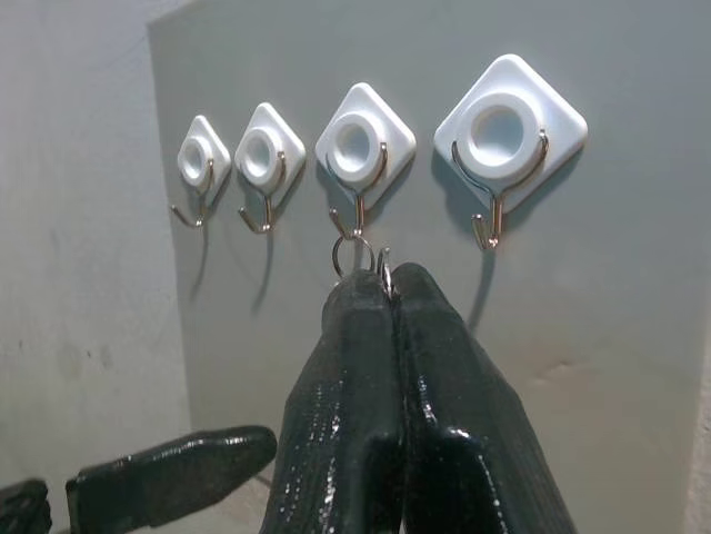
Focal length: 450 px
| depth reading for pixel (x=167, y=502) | 166mm. |
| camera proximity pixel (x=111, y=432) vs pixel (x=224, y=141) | Pixel (x=224, y=141). |
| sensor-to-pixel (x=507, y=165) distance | 135mm. |
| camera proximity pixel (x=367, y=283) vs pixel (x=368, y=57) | Pixel (x=367, y=283). |
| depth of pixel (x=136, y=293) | 332mm. |
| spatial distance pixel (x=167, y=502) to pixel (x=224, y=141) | 168mm. |
